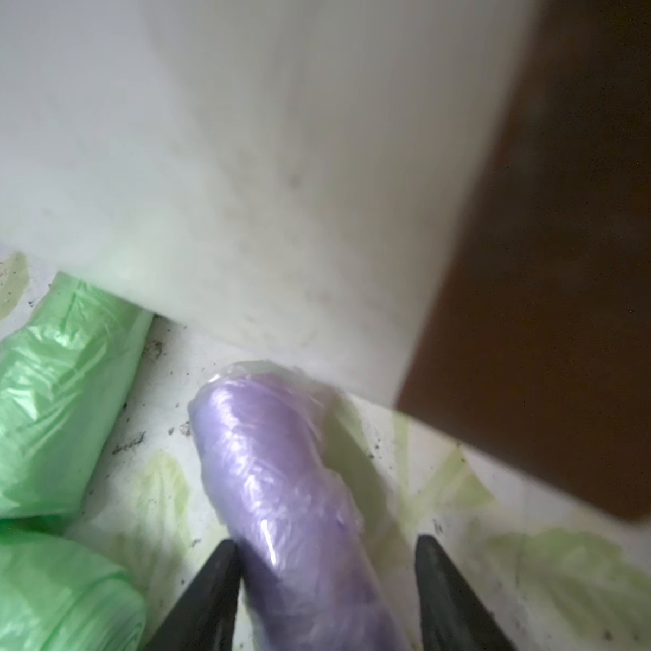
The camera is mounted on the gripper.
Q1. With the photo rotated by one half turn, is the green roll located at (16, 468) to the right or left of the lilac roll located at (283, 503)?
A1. right

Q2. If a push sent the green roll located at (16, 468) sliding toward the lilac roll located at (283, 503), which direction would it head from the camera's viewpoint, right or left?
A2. right

